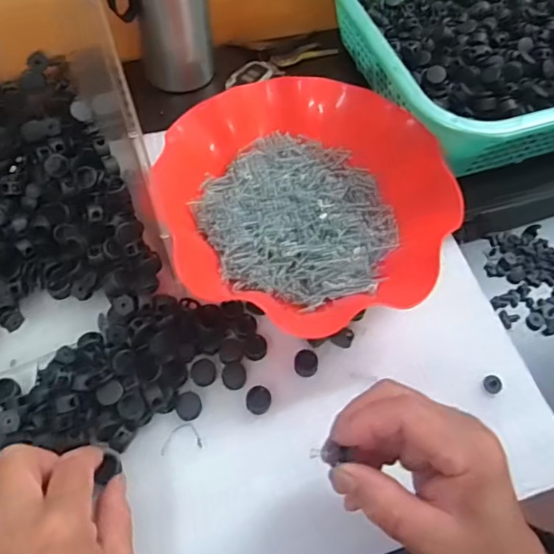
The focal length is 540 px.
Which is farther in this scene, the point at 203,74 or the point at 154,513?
the point at 203,74

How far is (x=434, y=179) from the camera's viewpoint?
406 millimetres

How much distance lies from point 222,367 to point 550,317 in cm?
25.8

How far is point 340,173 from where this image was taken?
463mm

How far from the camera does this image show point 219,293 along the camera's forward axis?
1.269 feet

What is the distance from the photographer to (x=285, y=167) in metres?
0.46

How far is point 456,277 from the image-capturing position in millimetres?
429

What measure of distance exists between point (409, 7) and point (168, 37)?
0.896 ft

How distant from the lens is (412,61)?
0.47m

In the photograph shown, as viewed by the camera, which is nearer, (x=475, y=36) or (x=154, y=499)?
(x=154, y=499)

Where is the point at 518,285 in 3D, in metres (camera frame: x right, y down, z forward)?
(0.199, 0.006, 0.437)

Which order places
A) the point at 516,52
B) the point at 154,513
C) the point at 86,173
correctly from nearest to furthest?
1. the point at 154,513
2. the point at 86,173
3. the point at 516,52

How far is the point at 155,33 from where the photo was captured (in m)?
0.50

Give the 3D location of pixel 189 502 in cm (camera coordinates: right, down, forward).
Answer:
(-5.3, 13.6, 36.0)

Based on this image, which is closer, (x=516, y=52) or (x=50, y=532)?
(x=50, y=532)

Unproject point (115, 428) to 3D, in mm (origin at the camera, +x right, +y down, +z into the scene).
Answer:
(-100, 92, 363)

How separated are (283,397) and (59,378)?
0.15 meters

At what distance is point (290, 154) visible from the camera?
0.46 m

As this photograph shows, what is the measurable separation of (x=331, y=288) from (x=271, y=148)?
0.14 meters

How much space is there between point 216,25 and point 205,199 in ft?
0.79

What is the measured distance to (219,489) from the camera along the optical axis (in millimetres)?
365

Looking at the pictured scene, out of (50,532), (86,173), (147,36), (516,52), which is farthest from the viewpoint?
(147,36)

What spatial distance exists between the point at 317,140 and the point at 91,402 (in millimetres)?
273
